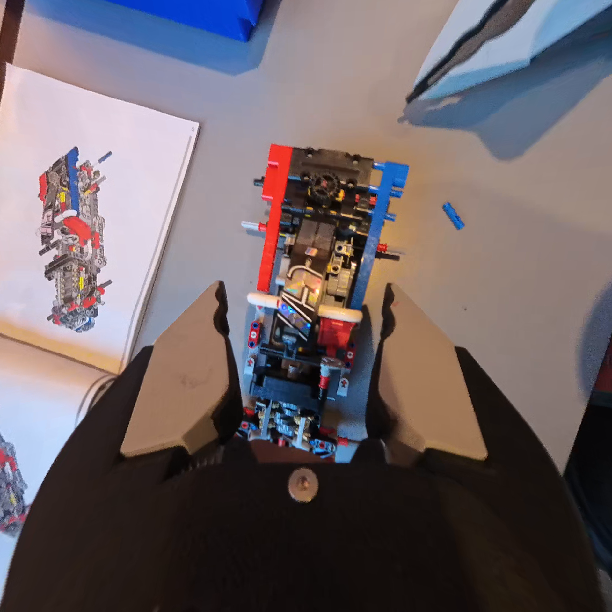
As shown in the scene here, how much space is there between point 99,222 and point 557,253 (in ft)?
1.309

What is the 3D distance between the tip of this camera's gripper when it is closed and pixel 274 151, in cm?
9.9

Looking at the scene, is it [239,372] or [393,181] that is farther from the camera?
[239,372]

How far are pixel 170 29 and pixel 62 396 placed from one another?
334mm

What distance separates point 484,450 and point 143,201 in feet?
0.956

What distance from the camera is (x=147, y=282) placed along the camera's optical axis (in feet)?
0.776

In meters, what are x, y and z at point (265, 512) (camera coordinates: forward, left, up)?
(0.046, 0.007, -0.037)

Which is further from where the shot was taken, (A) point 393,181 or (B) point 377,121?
(B) point 377,121

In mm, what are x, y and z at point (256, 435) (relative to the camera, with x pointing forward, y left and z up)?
(201, 39, -101)

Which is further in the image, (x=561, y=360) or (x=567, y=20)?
(x=561, y=360)

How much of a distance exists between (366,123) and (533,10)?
10.7 centimetres

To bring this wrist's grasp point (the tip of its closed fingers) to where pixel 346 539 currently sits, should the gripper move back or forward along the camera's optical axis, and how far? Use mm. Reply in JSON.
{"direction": "back", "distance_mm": 109}

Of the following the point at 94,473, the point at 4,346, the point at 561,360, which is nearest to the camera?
the point at 94,473

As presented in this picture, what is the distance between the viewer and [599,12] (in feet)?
0.444

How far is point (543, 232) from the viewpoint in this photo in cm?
20.7

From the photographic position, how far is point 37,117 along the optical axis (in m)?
0.243

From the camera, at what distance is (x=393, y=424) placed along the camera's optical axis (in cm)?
6.6

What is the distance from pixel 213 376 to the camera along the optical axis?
0.077m

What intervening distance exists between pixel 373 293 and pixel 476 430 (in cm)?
16.5

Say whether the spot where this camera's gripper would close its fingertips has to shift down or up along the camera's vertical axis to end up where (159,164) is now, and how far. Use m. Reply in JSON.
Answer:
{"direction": "up", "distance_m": 0.115}

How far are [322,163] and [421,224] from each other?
0.099 m

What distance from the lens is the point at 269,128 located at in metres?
0.226

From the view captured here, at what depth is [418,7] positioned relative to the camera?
0.211 m

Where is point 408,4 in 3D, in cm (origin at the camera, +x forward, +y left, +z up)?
(21.2, -8.5, 24.8)

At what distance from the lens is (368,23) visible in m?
0.215

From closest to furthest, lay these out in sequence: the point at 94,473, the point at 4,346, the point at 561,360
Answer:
the point at 94,473 → the point at 561,360 → the point at 4,346

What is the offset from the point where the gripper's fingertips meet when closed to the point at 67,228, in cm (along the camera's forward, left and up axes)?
(9.2, 22.7, 5.9)
